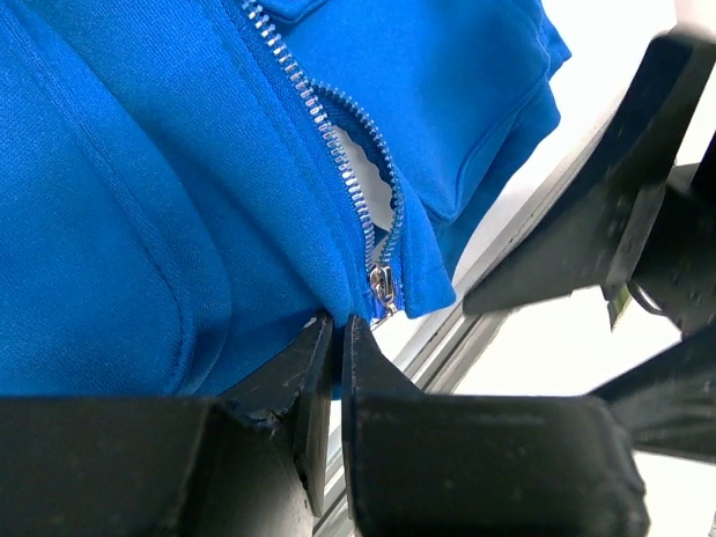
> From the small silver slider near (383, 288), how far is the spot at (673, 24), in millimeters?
586 millimeters.
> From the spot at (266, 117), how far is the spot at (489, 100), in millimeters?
155 millimeters.
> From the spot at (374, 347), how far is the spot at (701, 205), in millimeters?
140 millimeters.
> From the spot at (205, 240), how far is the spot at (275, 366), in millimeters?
47 millimeters.
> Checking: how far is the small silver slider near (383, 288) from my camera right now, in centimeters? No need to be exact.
15 centimeters.
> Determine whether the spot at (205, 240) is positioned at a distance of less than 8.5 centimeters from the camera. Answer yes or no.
No.
